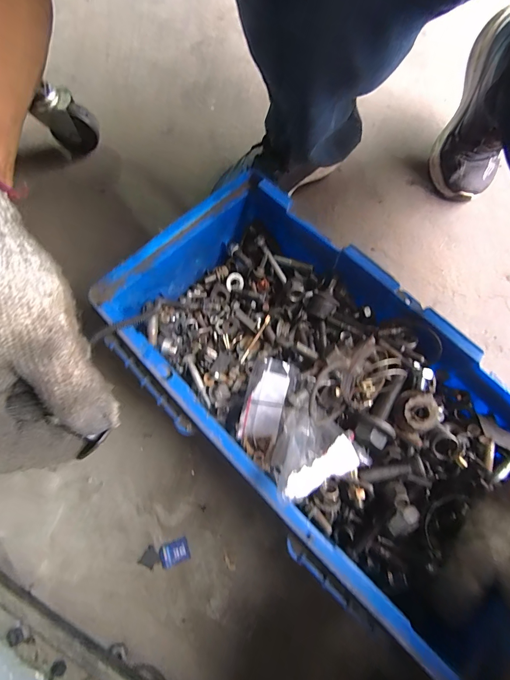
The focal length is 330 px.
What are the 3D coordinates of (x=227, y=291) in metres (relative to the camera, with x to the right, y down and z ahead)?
(-0.033, -0.059, 0.402)

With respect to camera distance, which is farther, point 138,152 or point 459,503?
point 138,152

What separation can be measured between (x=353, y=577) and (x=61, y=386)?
0.780ft

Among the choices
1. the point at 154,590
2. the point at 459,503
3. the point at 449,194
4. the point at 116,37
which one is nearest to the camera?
the point at 459,503

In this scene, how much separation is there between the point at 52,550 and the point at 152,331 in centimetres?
28.0

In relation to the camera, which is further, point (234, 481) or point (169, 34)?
point (169, 34)

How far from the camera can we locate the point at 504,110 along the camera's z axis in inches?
15.67

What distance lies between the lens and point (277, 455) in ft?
0.96

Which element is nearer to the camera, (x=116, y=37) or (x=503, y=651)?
(x=503, y=651)

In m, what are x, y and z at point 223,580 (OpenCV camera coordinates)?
(-0.036, 0.275, 0.377)

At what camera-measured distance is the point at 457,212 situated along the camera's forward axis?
54.6 centimetres

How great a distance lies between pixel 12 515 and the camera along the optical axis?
38.7 cm

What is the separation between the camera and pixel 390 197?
21.75 inches

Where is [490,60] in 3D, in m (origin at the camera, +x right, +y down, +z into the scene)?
(0.337, -0.400, 0.471)

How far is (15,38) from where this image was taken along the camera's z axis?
0.634ft

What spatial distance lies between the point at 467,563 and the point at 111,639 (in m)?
0.37

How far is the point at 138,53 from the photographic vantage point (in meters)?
0.65

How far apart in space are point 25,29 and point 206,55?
1.918ft

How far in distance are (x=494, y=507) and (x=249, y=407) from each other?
0.676ft

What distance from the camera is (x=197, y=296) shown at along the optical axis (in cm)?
41.3

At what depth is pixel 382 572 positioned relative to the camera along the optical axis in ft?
0.96

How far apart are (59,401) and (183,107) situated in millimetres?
630

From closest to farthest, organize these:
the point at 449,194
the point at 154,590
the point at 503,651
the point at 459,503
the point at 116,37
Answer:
the point at 503,651, the point at 459,503, the point at 154,590, the point at 449,194, the point at 116,37
